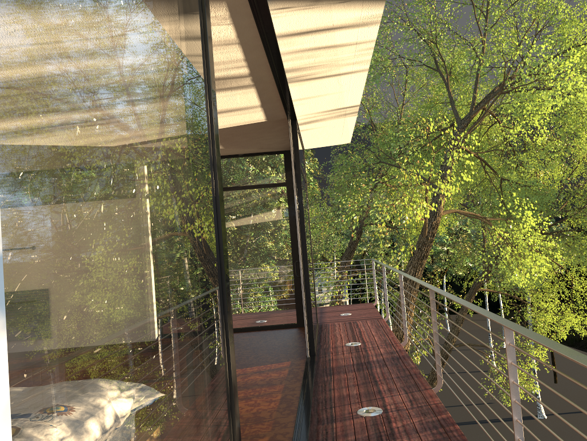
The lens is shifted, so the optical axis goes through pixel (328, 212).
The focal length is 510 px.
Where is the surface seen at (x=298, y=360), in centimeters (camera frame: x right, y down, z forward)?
(-30, 149, 511)

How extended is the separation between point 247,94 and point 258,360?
2725 mm

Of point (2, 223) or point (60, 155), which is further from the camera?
point (60, 155)

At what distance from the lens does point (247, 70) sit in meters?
3.67

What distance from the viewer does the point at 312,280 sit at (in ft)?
20.6

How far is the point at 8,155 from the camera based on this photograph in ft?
1.20

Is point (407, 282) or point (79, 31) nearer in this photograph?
point (79, 31)

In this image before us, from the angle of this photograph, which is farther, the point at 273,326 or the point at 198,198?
the point at 273,326

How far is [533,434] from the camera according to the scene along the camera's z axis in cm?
206

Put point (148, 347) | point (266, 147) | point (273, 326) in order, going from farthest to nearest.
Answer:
point (273, 326)
point (266, 147)
point (148, 347)

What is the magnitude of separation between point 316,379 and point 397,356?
96cm

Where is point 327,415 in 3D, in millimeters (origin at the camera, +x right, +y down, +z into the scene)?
(-11, 1379, 3456)

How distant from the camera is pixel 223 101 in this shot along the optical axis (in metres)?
4.24

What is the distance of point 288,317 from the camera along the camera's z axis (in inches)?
278

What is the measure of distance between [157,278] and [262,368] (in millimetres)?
4519

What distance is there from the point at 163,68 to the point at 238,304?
21.6 ft

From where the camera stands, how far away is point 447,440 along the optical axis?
2.89 meters

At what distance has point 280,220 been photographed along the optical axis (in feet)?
23.4

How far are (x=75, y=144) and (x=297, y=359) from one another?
498cm

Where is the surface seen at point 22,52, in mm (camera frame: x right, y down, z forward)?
(-238, -125, 394)

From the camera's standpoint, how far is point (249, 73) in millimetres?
3736

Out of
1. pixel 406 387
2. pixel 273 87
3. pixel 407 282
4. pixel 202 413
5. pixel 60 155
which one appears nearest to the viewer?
pixel 60 155

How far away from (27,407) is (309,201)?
18.2 m
